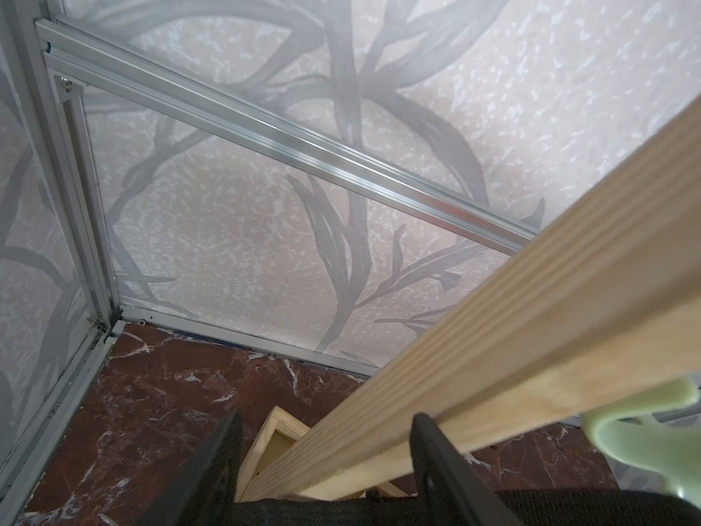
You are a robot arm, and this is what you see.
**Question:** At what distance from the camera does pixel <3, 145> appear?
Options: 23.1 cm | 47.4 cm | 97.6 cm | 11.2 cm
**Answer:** 23.1 cm

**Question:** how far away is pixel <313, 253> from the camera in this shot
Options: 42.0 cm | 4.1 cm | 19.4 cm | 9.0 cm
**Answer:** 42.0 cm

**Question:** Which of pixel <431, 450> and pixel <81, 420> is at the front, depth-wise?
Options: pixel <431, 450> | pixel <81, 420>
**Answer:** pixel <431, 450>

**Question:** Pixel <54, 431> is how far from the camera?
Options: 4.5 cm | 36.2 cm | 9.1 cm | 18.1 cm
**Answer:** 36.2 cm

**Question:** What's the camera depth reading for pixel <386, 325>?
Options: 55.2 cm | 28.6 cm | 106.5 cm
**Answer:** 55.2 cm

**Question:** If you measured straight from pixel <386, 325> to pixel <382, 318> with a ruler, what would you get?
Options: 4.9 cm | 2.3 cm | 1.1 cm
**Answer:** 2.3 cm

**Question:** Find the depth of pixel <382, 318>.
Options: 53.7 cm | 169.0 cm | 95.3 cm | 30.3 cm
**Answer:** 53.7 cm

